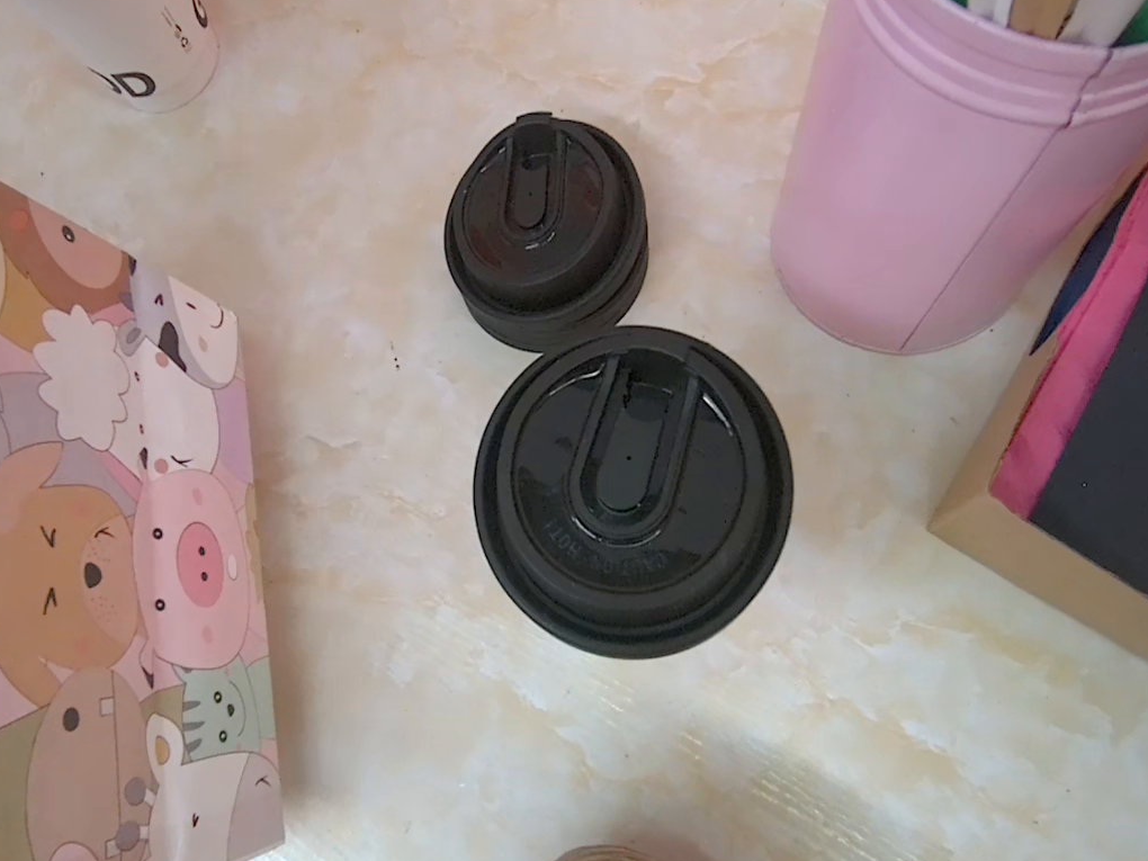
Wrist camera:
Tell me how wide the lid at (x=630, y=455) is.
8.8 centimeters
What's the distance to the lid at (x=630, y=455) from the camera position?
20.1 centimeters
